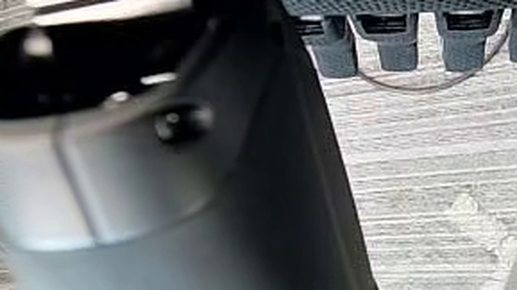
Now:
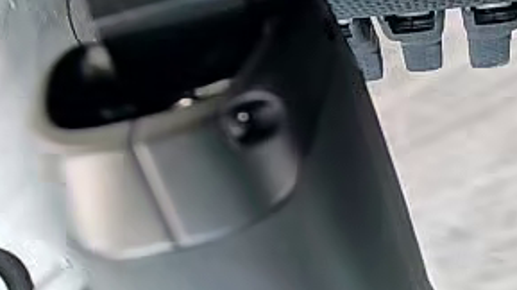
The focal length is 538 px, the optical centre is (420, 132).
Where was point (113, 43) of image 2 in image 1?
on the gripper
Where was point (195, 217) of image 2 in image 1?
moved
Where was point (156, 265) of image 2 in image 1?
on the gripper
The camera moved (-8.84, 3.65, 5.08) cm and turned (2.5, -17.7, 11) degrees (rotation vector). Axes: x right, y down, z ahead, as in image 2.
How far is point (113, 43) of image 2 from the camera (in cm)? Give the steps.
In image 1: it moves with the camera, so can't triangulate
Estimated depth ≈ 5.3 cm
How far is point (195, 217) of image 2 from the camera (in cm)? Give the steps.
In image 1: it moved, so can't triangulate
Estimated depth ≈ 4.7 cm
